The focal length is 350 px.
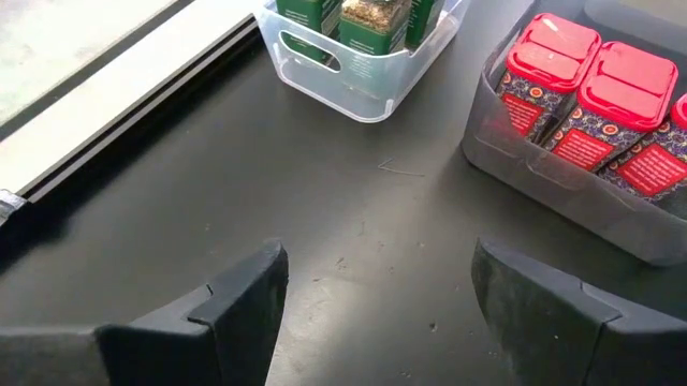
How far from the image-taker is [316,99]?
32.5cm

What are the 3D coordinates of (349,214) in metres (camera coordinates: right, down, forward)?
(0.002, 0.015, 0.271)

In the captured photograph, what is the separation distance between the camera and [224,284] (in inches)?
2.86

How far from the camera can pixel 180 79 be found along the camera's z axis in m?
0.326

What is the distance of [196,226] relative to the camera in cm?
26.7

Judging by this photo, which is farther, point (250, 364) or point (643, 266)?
point (643, 266)

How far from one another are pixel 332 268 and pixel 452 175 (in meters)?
0.125

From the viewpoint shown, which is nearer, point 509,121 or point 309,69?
point 509,121

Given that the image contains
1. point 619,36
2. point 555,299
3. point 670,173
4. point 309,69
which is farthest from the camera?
point 619,36

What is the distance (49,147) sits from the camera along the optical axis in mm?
306

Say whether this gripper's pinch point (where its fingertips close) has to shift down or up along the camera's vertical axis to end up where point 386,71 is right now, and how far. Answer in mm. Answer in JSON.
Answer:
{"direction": "up", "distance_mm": 109}

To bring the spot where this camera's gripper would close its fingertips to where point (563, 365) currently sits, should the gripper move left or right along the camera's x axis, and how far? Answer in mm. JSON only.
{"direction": "right", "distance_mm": 32}

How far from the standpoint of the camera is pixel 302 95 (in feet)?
1.076

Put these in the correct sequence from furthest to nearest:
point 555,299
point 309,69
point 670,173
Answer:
point 309,69, point 670,173, point 555,299

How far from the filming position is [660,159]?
227 millimetres

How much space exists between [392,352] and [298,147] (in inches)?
6.98

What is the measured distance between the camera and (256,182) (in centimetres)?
28.5

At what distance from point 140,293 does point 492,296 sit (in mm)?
243

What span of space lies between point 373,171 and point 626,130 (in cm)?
17.1

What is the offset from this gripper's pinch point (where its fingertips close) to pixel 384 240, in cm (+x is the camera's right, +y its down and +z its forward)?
(1.8, 1.4, 15.1)

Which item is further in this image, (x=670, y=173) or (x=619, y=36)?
(x=619, y=36)

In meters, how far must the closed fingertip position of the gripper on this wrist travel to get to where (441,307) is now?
0.151

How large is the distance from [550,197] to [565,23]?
12.4 cm

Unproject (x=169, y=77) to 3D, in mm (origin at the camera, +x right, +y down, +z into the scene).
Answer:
(-167, -111, 324)

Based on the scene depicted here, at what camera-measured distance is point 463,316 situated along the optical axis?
0.770 feet

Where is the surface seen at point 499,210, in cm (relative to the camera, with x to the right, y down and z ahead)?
(12.0, 1.1, 27.2)

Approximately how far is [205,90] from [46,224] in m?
0.171
